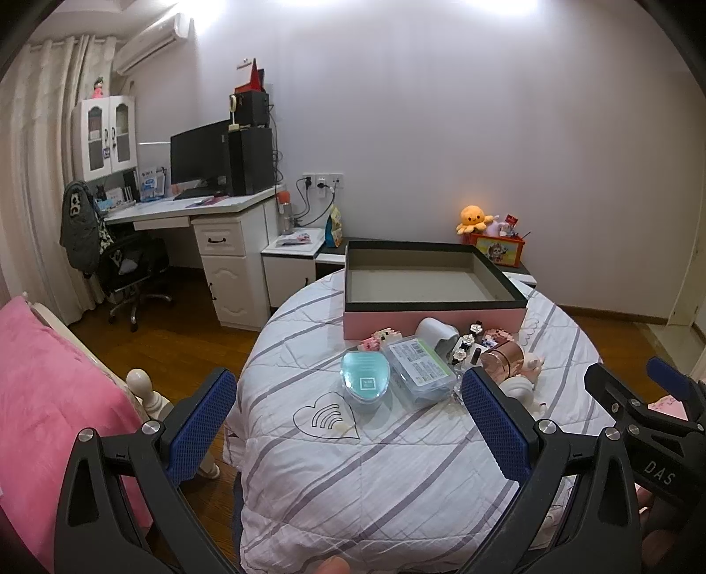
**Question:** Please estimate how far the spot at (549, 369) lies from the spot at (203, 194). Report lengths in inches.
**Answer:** Straight line: 69.8 in.

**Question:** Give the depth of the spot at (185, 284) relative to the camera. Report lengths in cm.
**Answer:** About 196.5 cm.

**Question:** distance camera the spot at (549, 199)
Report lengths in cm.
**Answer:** The spot at (549, 199) sits about 127.0 cm away.

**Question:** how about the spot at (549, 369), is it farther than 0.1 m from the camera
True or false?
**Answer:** True

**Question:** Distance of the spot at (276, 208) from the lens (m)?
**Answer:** About 1.498 m from the camera.

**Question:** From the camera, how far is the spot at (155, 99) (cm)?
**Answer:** That's 136.0 cm.

